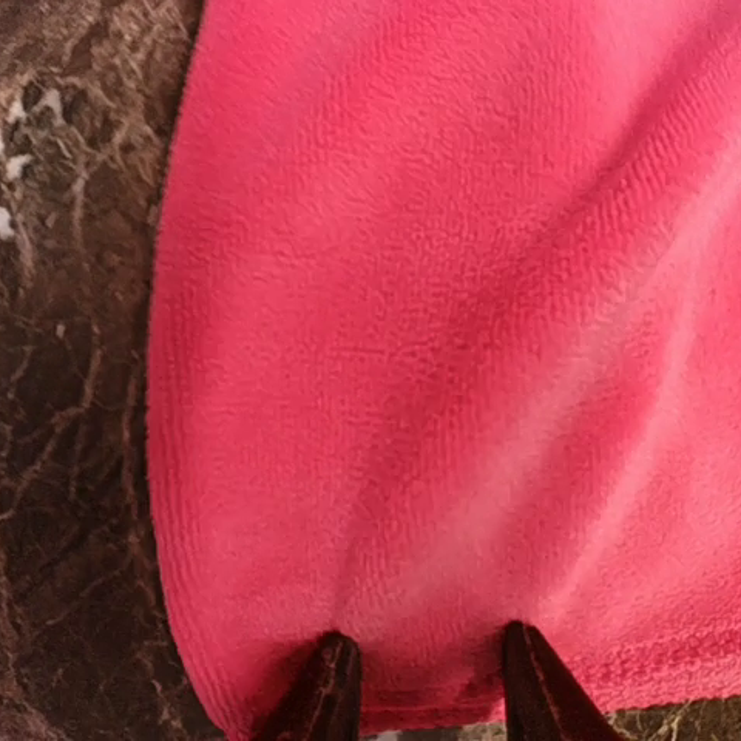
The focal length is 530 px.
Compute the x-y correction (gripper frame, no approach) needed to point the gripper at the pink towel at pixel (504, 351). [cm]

Right by 1.1 cm / up by 5.5 cm

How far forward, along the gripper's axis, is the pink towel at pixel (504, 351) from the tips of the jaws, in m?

About 0.017 m

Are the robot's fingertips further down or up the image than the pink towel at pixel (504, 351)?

Down

